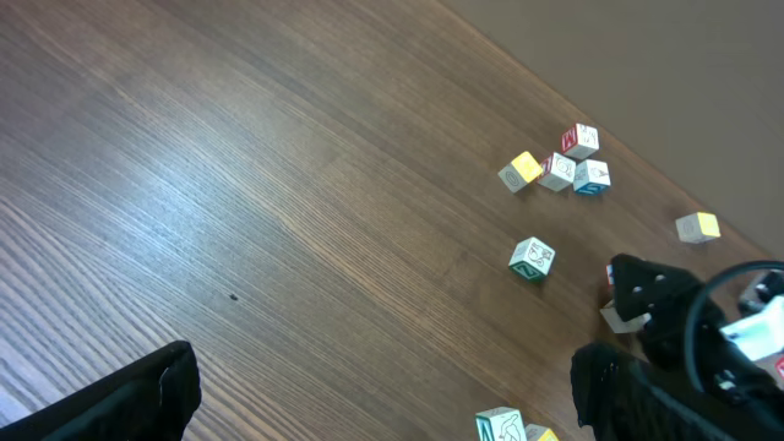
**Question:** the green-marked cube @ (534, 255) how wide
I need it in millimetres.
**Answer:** To fit around the green-marked cube @ (534, 255), the fingers should spread 37 mm.

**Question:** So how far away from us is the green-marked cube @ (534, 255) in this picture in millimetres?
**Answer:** The green-marked cube @ (534, 255) is at a depth of 403 mm.

